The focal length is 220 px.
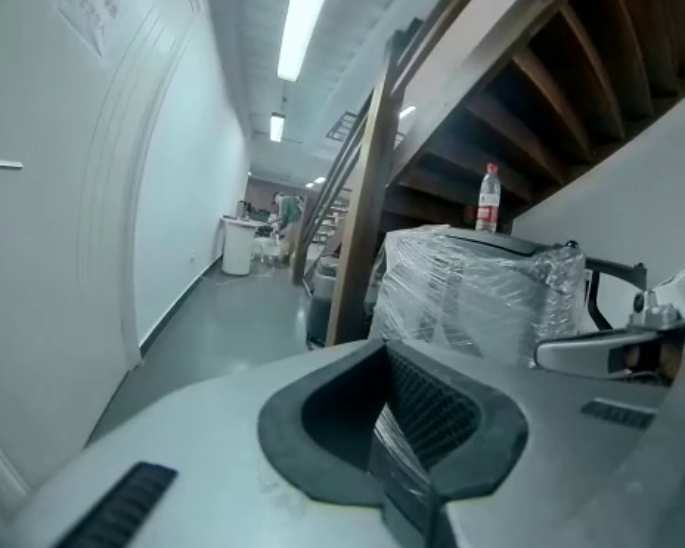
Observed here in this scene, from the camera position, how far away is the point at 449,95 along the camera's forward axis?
0.682m

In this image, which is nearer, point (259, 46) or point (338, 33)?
point (338, 33)

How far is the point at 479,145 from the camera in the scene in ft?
3.103

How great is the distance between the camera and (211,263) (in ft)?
9.657

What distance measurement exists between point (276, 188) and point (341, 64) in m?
3.162

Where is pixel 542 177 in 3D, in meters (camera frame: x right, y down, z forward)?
(1.356, -0.614, 1.057)

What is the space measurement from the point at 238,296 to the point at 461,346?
2.406 m

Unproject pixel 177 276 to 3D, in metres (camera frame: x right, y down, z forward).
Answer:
(-1.437, 0.070, 1.791)

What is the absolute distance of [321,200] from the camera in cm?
223.8

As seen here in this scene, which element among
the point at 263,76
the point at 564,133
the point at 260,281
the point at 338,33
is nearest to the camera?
the point at 564,133

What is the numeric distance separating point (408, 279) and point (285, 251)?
359.0cm

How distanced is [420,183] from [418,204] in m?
0.258

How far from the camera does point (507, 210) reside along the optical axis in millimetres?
1463

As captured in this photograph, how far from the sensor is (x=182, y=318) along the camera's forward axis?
68.68 inches

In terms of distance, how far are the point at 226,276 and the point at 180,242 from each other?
118.7 centimetres

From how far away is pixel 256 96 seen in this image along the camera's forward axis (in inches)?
96.38

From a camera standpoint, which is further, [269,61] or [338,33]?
[269,61]

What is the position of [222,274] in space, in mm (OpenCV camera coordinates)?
(-1633, 37, 2941)

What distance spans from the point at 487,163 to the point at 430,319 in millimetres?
1051

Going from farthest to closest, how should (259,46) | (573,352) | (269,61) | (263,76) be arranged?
(263,76) → (269,61) → (259,46) → (573,352)

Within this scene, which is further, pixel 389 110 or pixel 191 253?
pixel 191 253

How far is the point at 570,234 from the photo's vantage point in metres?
1.039

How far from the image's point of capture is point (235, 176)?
3.306m
